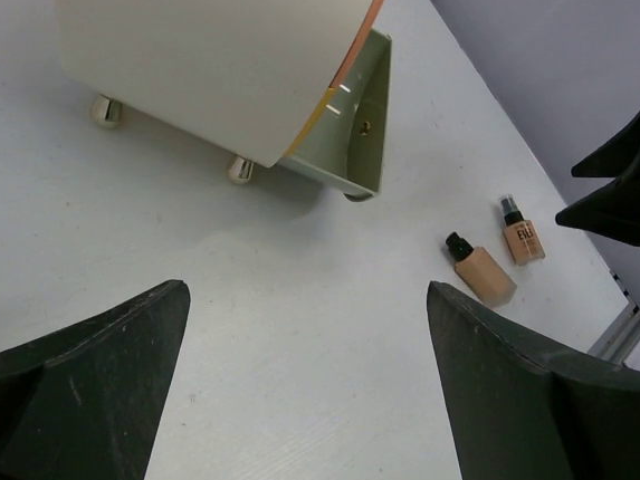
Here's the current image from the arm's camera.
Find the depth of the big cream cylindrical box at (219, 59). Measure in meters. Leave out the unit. 0.256
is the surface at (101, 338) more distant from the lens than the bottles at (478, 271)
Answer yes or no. No
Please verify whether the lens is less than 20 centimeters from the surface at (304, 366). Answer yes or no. No
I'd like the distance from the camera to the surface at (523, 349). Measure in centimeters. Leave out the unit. 8.6
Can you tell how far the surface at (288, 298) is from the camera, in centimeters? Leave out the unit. 40.3
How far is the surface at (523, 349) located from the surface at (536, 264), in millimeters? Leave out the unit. 580
